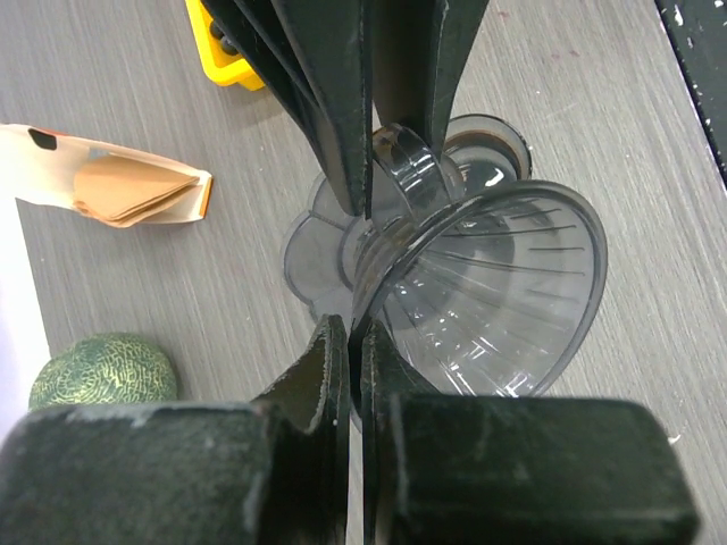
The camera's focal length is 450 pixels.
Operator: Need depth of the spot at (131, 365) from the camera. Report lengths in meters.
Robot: Approx. 0.395 meters.
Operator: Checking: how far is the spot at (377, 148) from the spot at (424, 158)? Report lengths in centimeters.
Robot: Approx. 1.3 centimeters.
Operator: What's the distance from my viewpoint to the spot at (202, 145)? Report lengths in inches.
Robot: Approx. 18.7 inches.
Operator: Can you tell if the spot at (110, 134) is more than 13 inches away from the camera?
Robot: Yes.
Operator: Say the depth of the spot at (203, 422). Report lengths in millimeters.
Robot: Approx. 33 millimeters.
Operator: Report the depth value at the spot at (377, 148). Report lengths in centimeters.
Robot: Approx. 12.3 centimeters.
